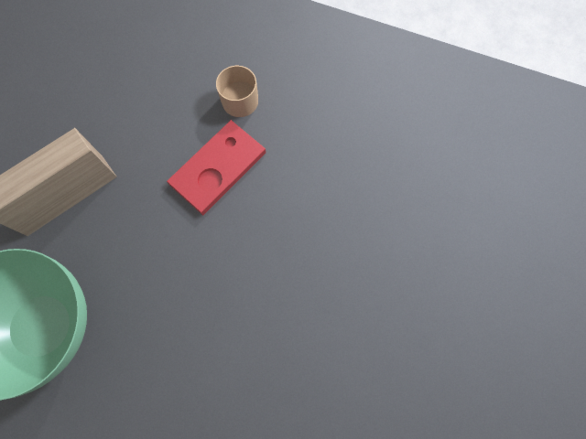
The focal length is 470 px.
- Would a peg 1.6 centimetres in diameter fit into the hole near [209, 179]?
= Yep
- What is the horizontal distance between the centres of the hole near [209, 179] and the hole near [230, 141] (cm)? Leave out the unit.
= 4.6
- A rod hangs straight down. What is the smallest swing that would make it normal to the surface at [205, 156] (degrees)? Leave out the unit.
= 0
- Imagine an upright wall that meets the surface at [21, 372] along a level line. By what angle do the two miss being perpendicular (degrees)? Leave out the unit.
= 43
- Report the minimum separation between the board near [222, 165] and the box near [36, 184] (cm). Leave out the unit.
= 5.5
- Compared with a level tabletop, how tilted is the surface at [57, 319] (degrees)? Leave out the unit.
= 0
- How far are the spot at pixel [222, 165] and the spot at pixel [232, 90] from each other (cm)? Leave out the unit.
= 9.0
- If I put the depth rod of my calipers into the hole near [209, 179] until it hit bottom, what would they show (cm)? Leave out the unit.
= 0.5
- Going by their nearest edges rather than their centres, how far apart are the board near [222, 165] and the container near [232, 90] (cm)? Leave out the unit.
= 0.9
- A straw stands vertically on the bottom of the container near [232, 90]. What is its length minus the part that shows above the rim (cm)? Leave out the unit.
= 2.7
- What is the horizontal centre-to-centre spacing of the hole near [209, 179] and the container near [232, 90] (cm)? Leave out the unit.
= 9.9
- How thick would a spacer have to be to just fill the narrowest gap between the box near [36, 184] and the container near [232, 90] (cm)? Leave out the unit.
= 13.2
